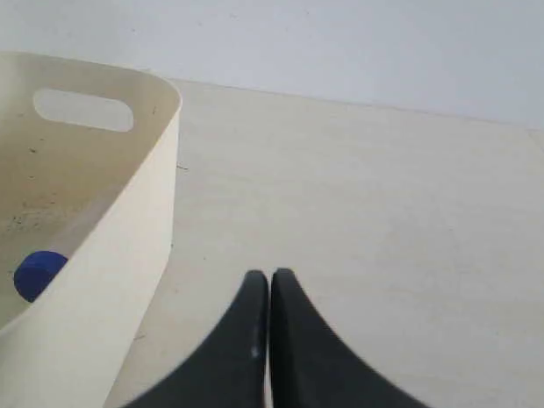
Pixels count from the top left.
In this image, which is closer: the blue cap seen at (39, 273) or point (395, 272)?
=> the blue cap seen at (39, 273)
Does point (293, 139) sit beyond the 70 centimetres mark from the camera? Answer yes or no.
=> no
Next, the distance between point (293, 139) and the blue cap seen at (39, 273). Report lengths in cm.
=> about 35.8 centimetres
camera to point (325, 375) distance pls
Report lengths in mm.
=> about 71 millimetres
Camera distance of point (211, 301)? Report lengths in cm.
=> about 33.2 centimetres
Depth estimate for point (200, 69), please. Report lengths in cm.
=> about 64.7 centimetres
